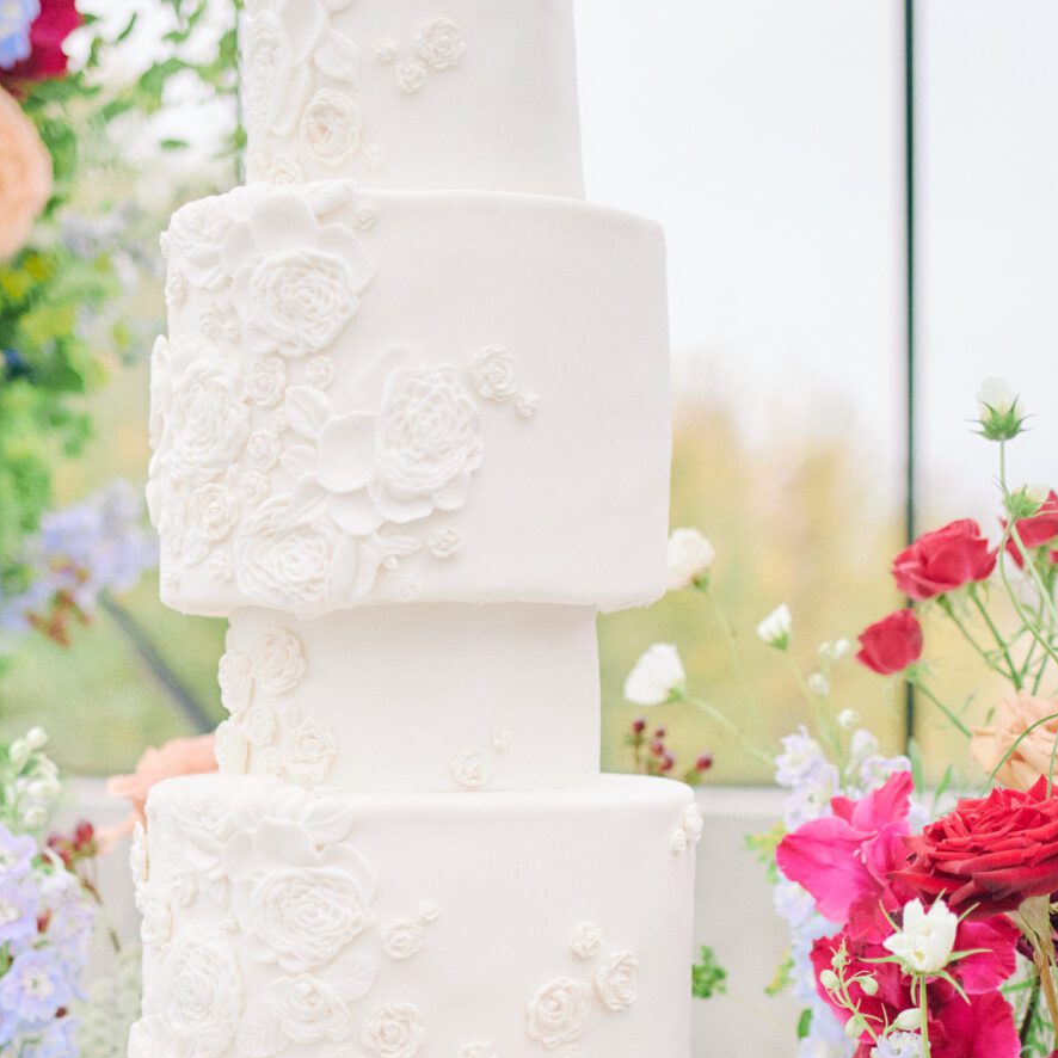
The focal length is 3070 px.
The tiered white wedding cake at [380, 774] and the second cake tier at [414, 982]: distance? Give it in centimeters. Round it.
10 centimeters
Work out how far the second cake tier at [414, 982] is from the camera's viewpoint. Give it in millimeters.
1215 millimeters
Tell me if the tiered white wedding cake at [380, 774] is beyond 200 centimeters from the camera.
no
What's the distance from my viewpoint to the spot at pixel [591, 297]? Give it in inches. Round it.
48 inches
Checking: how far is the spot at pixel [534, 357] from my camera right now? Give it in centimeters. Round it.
122 centimeters
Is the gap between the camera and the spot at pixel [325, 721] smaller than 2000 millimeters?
yes
